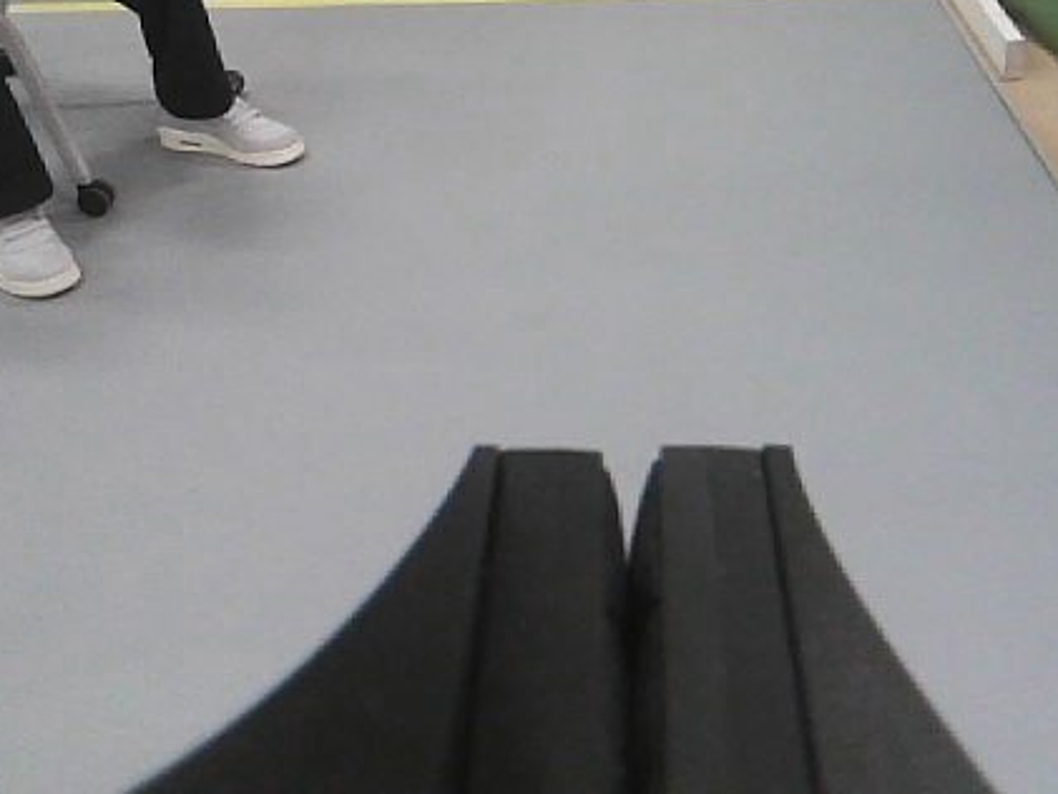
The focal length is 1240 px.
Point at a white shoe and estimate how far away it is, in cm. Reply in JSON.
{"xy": [26, 257], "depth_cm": 177.8}
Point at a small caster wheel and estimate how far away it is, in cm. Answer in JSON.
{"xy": [94, 197], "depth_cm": 196.9}
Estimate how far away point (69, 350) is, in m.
1.68
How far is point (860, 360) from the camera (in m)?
1.60
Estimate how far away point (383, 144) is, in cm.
217.8
